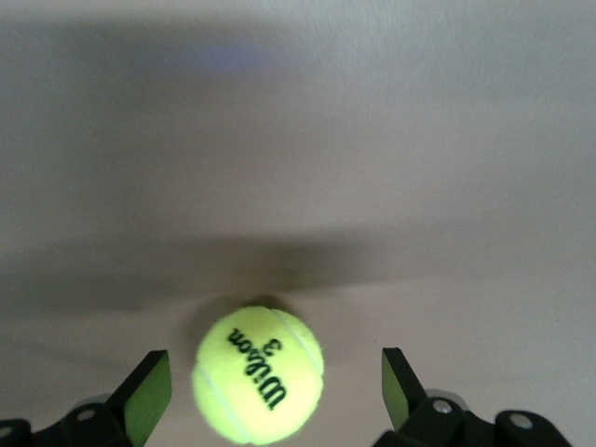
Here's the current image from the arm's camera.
### Depth-wise, the spot at pixel <281, 34> or the spot at pixel <289, 210>: which comes first?
the spot at pixel <281, 34>

### Please tell me the depth of the spot at pixel <364, 229> as seen from the camera.
19.5 cm

### How far would I have to move to get from the spot at pixel <364, 229> to the loose tennis ball at pixel <260, 374> in a straight line?
9.0 cm

### depth from camera for the spot at pixel <408, 67>
16.0 cm

### Does the loose tennis ball at pixel <260, 374> sit beyond the 8 cm mark from the camera? (yes/no)
yes

### what depth is the spot at pixel <396, 401> at
12.7 cm

### Where along the depth axis is the spot at pixel <334, 64>, counting from the camera?
15.6 cm

### Tell me the distance from the camera to the spot at pixel <40, 168>.
16.1 cm

